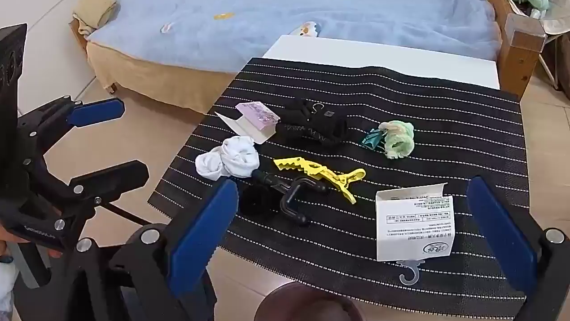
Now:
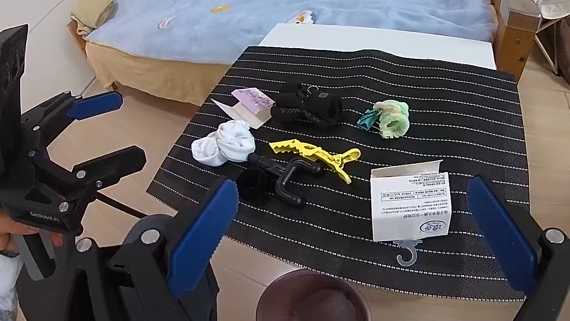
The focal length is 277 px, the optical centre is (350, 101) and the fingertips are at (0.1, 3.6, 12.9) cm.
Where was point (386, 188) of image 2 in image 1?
[391, 210]
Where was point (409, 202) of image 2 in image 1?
[414, 225]
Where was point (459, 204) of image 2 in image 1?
[462, 225]
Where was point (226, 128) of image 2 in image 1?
[230, 144]
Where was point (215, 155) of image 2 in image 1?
[219, 171]
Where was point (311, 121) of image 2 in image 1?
[316, 139]
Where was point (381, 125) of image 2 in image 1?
[386, 145]
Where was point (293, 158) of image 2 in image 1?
[298, 176]
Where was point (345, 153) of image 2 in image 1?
[350, 172]
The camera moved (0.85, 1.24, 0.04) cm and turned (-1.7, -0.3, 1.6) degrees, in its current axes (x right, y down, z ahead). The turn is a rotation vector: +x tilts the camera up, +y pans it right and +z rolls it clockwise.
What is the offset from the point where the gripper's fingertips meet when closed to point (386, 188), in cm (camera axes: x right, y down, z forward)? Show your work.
Same point in image 1: (391, 210)
Lens distortion: too large to triangulate
Depth ≈ 21.2 cm
Right of the camera ≈ 2.8 cm
Down from the camera ≈ 6.9 cm
Offset = (right, down, depth) − fingertips = (2.8, 6.9, 21.2) − (0.1, 3.6, 12.9) = (2.7, 3.3, 8.3) cm
Would the fingertips close on that exact spot? no
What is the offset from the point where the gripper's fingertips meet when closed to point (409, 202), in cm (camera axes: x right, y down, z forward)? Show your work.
Same point in image 1: (414, 225)
Lens distortion: too large to triangulate
Depth ≈ 20.5 cm
Right of the camera ≈ 4.7 cm
Down from the camera ≈ 8.0 cm
Offset = (right, down, depth) − fingertips = (4.7, 8.0, 20.5) − (0.1, 3.6, 12.9) = (4.6, 4.4, 7.6) cm
Would the fingertips close on that exact spot? no
